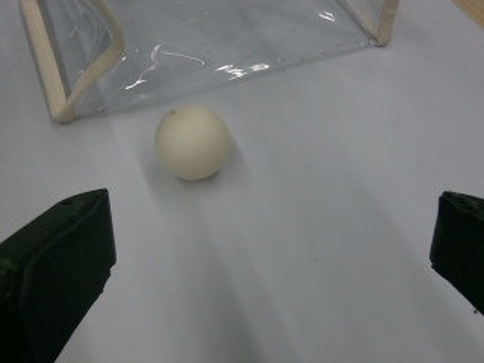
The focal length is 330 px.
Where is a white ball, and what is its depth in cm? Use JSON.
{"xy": [192, 141], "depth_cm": 16.0}
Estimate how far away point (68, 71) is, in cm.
22.0
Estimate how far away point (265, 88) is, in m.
0.227
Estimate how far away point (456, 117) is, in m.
0.227
